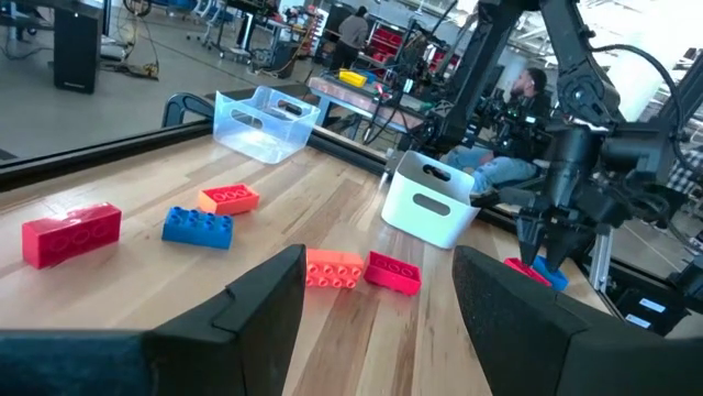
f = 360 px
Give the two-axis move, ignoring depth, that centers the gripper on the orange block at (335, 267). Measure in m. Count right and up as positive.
-0.030, -0.132
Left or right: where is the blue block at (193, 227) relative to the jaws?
left
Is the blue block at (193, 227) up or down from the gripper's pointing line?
down
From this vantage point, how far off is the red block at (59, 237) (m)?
0.269
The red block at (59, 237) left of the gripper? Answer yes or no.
Yes
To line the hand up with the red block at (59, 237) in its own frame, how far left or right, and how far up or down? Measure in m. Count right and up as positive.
-0.236, -0.062
